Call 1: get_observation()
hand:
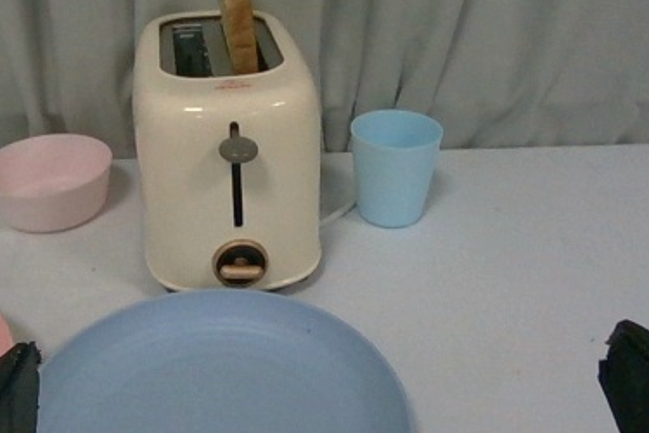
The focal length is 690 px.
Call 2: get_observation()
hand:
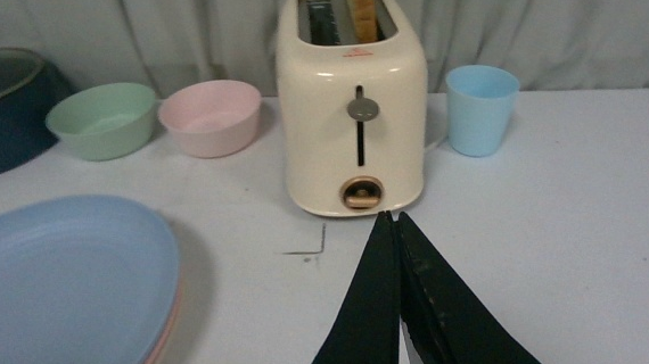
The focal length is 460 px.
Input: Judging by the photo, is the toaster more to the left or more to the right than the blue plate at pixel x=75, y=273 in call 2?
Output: right
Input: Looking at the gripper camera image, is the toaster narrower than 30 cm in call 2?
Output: yep
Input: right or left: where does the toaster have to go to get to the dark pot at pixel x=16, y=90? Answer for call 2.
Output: left
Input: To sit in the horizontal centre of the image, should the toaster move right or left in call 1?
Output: right
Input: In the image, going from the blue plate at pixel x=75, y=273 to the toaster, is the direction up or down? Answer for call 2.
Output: up
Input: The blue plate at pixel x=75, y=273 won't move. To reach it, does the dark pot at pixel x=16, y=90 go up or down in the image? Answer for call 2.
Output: down
